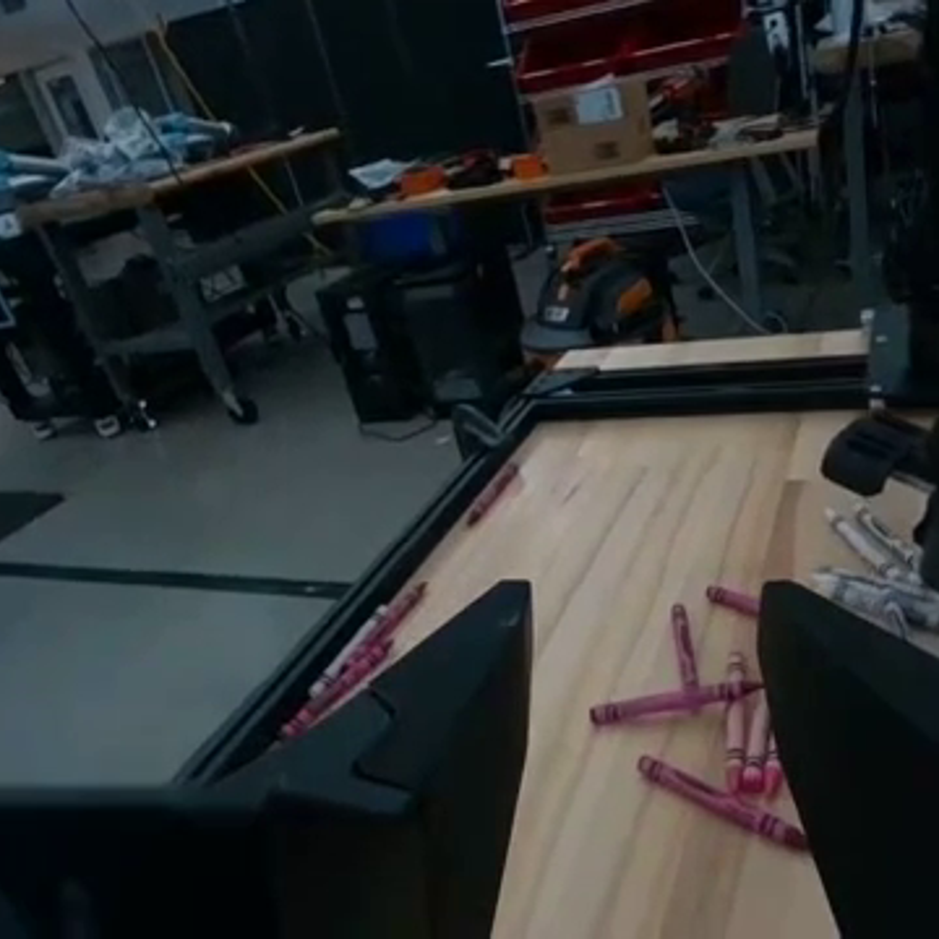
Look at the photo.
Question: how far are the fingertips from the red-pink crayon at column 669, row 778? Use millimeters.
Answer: 313 mm.

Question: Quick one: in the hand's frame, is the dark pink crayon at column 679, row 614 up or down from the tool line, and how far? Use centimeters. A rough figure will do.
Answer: 19 cm down.

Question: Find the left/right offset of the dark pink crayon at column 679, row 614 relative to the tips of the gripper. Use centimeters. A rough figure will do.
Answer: 4 cm to the right.

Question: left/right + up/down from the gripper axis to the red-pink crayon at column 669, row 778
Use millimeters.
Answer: 29 mm to the right and 213 mm down.

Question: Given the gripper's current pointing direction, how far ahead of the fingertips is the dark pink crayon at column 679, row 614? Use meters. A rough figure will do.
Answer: 0.35 m.

